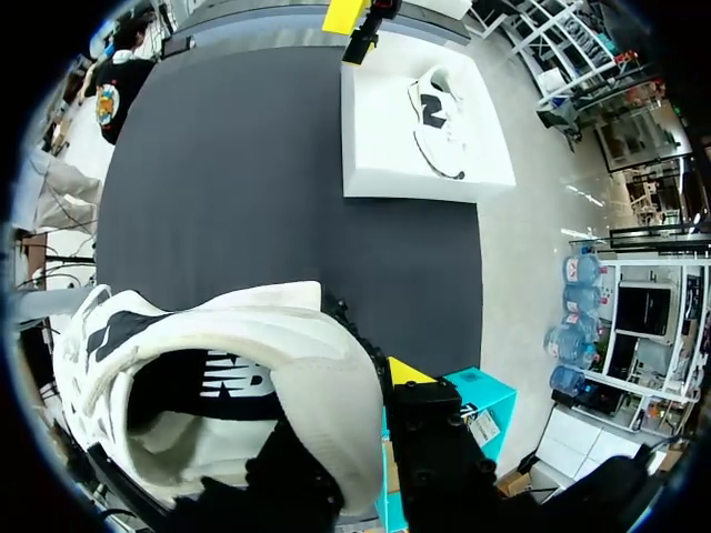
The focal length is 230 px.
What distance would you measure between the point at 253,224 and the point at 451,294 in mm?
423

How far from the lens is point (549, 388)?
5.774ft

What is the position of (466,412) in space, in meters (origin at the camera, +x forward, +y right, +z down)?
(0.328, 0.162, 0.241)

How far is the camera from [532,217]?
158.1cm

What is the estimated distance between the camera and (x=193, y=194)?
34.5 cm

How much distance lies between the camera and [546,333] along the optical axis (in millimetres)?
1664

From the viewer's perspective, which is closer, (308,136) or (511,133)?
(308,136)

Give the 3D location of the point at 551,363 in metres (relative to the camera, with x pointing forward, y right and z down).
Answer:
(1.729, 1.829, 0.922)

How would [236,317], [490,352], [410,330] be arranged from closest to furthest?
[236,317]
[410,330]
[490,352]

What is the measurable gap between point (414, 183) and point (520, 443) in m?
2.959

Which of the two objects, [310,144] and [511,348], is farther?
[511,348]

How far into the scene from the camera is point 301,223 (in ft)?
1.326

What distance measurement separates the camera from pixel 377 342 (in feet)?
1.452

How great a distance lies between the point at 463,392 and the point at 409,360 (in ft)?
0.442

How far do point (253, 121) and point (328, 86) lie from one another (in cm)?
19.1

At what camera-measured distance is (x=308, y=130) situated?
40.1cm

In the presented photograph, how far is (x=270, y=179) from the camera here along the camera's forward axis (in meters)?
0.387

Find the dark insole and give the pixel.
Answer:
(212, 392)
